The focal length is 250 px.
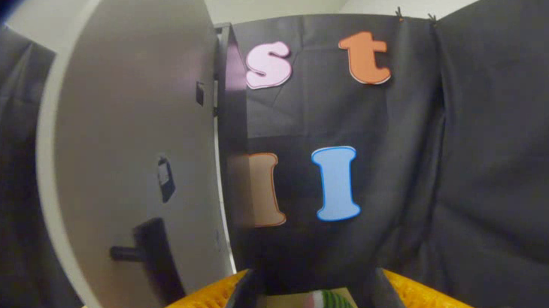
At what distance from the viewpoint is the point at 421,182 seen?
87.4cm

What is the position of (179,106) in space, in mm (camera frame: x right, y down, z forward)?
(-135, -78, 323)

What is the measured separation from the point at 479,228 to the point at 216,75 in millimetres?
916

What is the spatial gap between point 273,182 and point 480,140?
2.608 ft

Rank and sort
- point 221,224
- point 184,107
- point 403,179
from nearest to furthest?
point 184,107
point 221,224
point 403,179

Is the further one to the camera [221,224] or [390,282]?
[221,224]

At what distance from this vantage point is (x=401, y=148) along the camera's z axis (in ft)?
2.871

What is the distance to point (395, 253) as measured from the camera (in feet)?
2.887

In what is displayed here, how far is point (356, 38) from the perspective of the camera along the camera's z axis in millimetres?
937

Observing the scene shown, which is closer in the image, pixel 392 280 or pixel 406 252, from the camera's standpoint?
pixel 392 280

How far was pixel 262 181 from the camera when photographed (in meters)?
0.965

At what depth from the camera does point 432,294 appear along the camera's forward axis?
0.079 meters

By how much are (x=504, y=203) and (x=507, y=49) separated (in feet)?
1.950

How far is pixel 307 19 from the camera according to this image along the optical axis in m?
0.990

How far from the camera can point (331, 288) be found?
92.5 cm

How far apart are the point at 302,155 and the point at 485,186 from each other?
68.5 cm

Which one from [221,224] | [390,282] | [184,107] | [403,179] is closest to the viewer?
[390,282]

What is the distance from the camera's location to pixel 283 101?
974 millimetres

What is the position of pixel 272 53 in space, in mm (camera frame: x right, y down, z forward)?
(-27, -504, 1001)

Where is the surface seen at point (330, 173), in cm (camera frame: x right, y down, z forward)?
(21.6, 8.4, 93.4)

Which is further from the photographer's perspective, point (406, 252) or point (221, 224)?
point (406, 252)

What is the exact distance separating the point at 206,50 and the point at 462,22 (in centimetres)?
100.9

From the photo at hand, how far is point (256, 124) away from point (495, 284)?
109.6 centimetres
